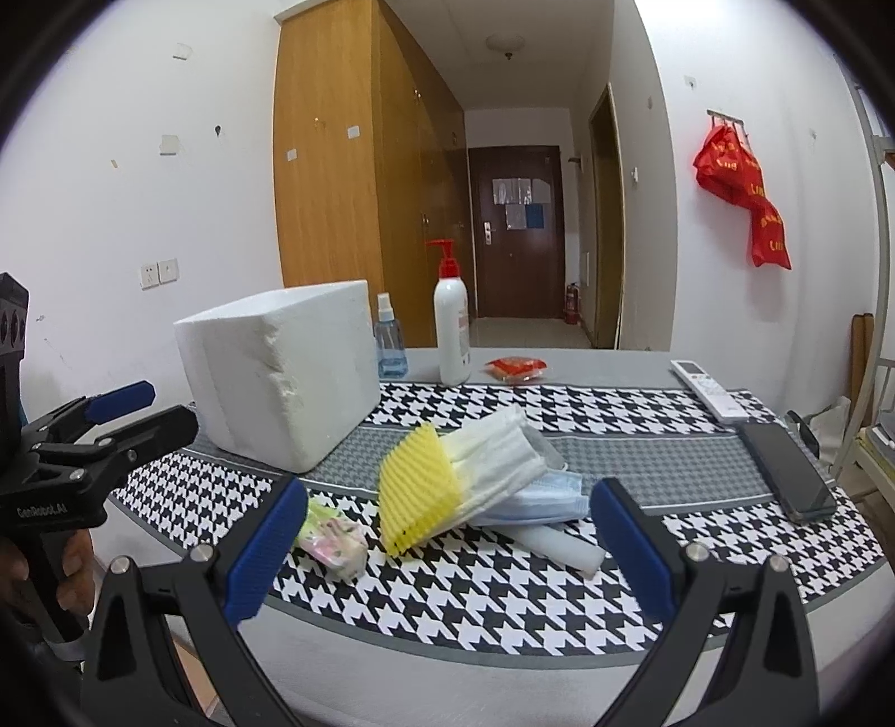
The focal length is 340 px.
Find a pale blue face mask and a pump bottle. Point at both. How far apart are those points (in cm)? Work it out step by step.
Pale blue face mask: at (551, 498), depth ≈ 22.1 cm
Pump bottle: at (452, 330), depth ≈ 45.0 cm
Gap in the image plane ≈ 16.3 cm
Depth gap = 45.0 − 22.1 = 22.9 cm
Total distance = √(gap in the image plane² + depth gap²) = √(16.3² + 22.9²) = 28.1 cm
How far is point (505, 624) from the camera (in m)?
0.162
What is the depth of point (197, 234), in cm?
101.9
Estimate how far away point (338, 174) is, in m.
1.331
